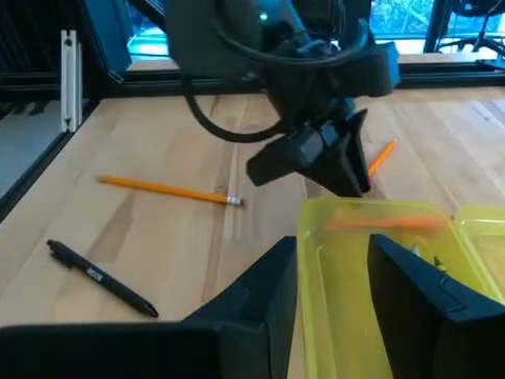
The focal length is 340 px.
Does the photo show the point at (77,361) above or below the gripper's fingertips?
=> Below
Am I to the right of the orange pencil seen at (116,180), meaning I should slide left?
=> Yep
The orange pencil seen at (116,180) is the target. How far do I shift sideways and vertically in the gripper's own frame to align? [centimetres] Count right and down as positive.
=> [-22.3, 7.1]
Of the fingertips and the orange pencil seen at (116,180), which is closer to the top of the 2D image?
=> The orange pencil seen at (116,180)
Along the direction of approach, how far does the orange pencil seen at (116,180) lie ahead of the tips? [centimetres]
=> 27.7
